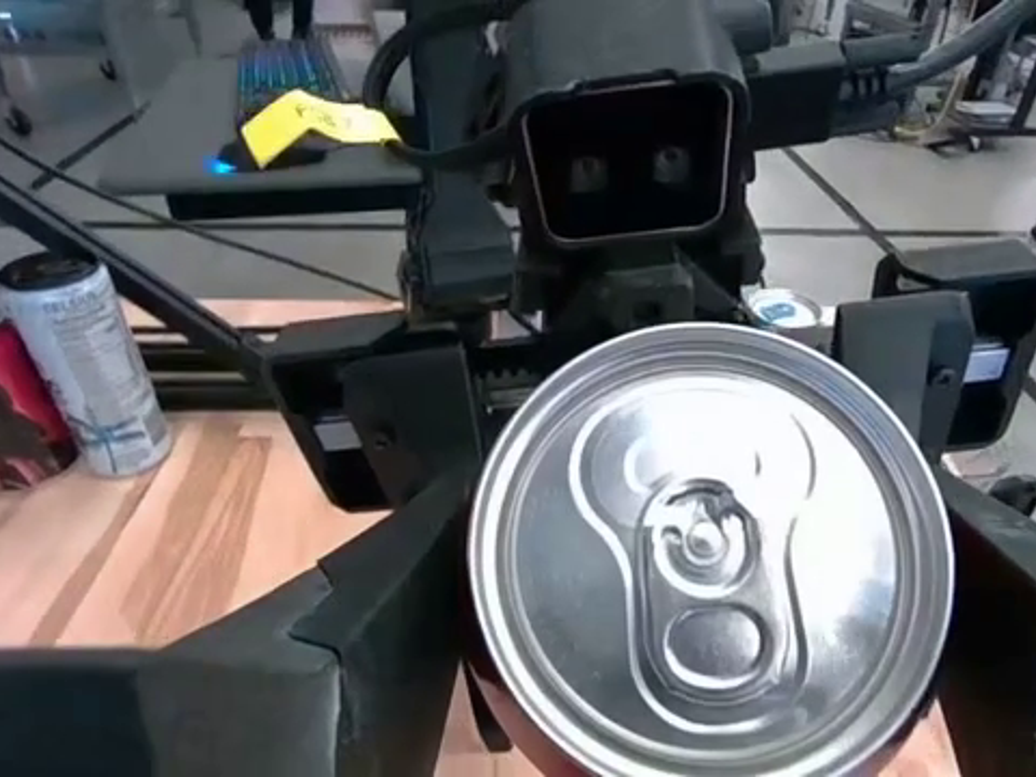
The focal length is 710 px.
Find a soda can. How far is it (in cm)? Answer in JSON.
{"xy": [61, 303], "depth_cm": 43.5}
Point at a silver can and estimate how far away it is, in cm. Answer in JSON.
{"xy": [709, 542], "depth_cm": 7.9}
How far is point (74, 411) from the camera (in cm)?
47.5
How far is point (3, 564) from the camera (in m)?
0.447
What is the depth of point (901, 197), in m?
3.644
